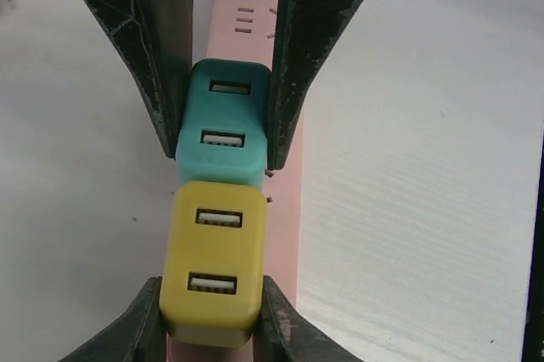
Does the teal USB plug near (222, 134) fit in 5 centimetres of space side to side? yes
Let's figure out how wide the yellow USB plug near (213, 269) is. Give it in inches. 1.0
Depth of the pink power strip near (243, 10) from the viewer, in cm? 20.4
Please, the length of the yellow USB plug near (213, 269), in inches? 1.7
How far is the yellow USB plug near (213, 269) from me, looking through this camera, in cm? 11.3
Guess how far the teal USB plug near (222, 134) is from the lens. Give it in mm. 126
